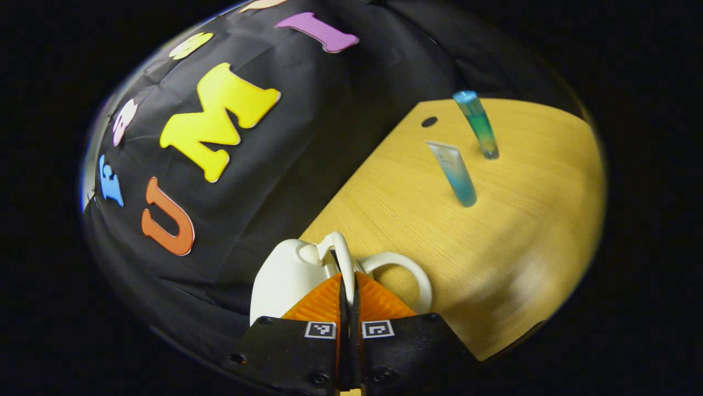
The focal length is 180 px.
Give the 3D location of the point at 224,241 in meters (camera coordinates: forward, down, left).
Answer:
(0.464, 0.158, 0.430)

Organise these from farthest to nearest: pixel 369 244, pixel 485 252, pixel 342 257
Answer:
1. pixel 369 244
2. pixel 485 252
3. pixel 342 257

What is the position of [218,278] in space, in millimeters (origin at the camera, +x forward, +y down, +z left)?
(494, 365, 544)

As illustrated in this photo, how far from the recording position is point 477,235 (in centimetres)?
19.7

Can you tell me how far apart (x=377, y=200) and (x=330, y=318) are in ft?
1.143

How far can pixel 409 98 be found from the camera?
1.590ft

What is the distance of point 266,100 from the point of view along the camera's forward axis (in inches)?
13.83

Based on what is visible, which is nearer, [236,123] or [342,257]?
[342,257]

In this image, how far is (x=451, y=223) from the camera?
0.241m

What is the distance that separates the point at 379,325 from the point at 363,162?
20.33 inches

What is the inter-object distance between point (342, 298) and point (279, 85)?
0.523m

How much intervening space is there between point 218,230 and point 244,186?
0.683 ft

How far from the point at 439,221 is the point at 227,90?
2.033 feet

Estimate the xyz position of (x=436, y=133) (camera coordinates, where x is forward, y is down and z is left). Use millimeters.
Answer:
(378, -194, -219)

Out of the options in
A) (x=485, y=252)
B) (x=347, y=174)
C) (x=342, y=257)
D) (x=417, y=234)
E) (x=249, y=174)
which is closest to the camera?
(x=342, y=257)

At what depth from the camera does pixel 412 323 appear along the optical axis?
0.060m

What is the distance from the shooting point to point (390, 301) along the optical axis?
3.60 inches

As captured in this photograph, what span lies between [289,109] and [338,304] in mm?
484

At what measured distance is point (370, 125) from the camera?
489 millimetres

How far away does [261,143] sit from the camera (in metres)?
0.398

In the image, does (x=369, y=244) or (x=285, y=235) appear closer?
(x=369, y=244)

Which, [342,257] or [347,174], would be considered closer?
[342,257]

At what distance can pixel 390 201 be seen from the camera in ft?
1.222
